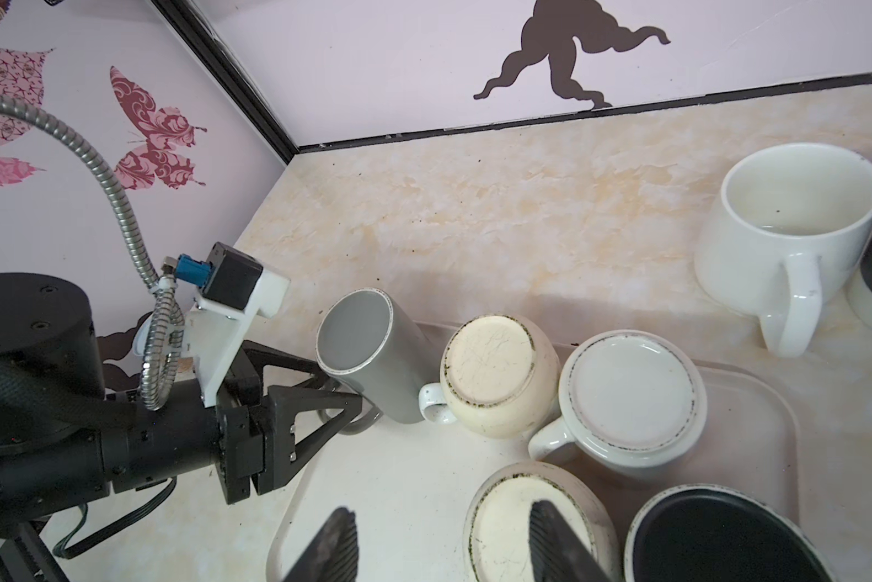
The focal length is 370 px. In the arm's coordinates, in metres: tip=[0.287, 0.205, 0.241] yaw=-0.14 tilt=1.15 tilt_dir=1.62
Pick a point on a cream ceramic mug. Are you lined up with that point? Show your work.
Cream ceramic mug: pixel (495, 389)
Spot straight below the gripper: (562, 575)
Offset right in the picture ~ -0.012 m
Offset up in the picture ~ 0.094 m
Picture right, in the arm's axes = (cos(yaw), sin(yaw)) = (cos(-0.14), sin(-0.14)) = (0.990, -0.140)
Picture up, in the arm's axes = (-sin(yaw), cos(yaw)) = (0.140, 0.990)
Move = offset right * picture right + offset up * picture up = -0.012 * (0.990, -0.140) + 0.094 * (0.140, 0.990) = (0.001, 0.095) m
Target = tip + move = (0.287, 0.205) + (0.001, 0.095) = (0.288, 0.300) m
Length of the move = sqrt(0.001**2 + 0.095**2) = 0.095 m
Lined up (within 0.02 m)? 0.095 >= 0.02, so no
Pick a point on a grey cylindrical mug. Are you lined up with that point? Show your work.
Grey cylindrical mug: pixel (376, 352)
Spot straight below the gripper: (562, 575)
Offset right in the picture ~ -0.094 m
Offset up in the picture ~ 0.130 m
Picture right, in the arm's axes = (cos(yaw), sin(yaw)) = (cos(-0.14), sin(-0.14)) = (0.990, -0.140)
Picture up, in the arm's axes = (-sin(yaw), cos(yaw)) = (0.140, 0.990)
Move = offset right * picture right + offset up * picture up = -0.094 * (0.990, -0.140) + 0.130 * (0.140, 0.990) = (-0.075, 0.142) m
Target = tip + move = (0.287, 0.205) + (-0.075, 0.142) = (0.212, 0.347) m
Length of the move = sqrt((-0.075)**2 + 0.142**2) = 0.161 m
Lined up (within 0.02 m)? 0.161 >= 0.02, so no
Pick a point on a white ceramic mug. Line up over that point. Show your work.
White ceramic mug: pixel (800, 200)
Spot straight below the gripper: (562, 575)
Offset right in the picture ~ 0.231 m
Offset up in the picture ~ 0.216 m
Picture right, in the arm's axes = (cos(yaw), sin(yaw)) = (cos(-0.14), sin(-0.14)) = (0.990, -0.140)
Picture up, in the arm's axes = (-sin(yaw), cos(yaw)) = (0.140, 0.990)
Move = offset right * picture right + offset up * picture up = 0.231 * (0.990, -0.140) + 0.216 * (0.140, 0.990) = (0.259, 0.181) m
Target = tip + move = (0.287, 0.205) + (0.259, 0.181) = (0.546, 0.386) m
Length of the move = sqrt(0.259**2 + 0.181**2) = 0.316 m
Already lined up (within 0.02 m)? 0.316 >= 0.02, so no
